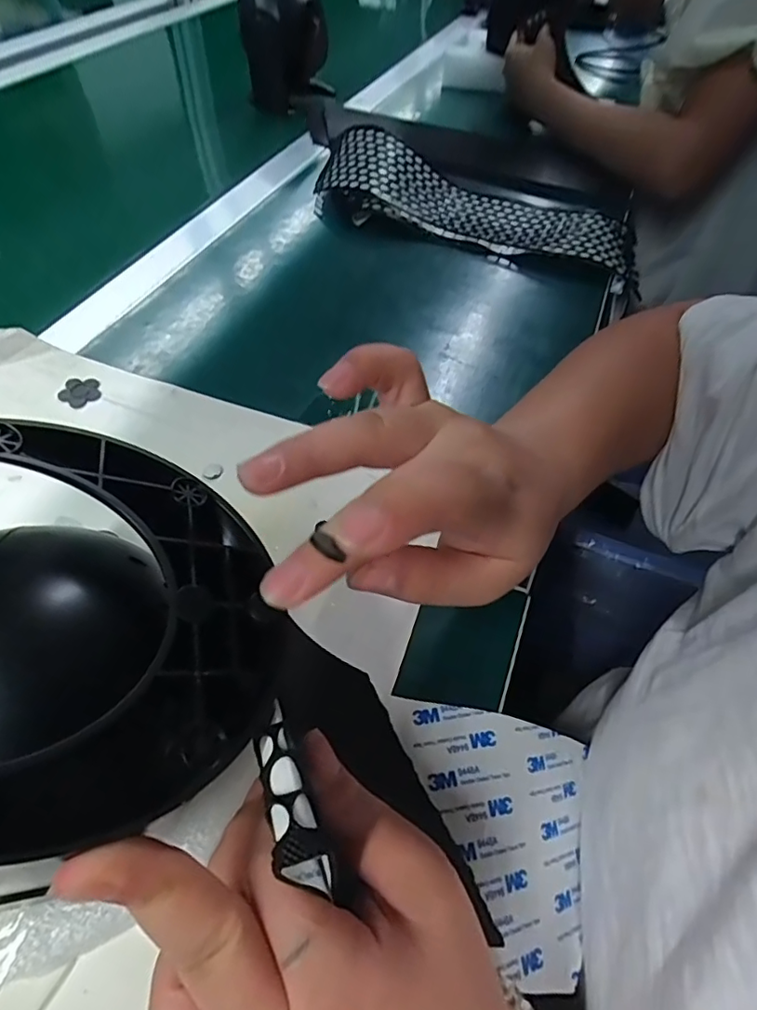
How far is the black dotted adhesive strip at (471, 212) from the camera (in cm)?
54.0
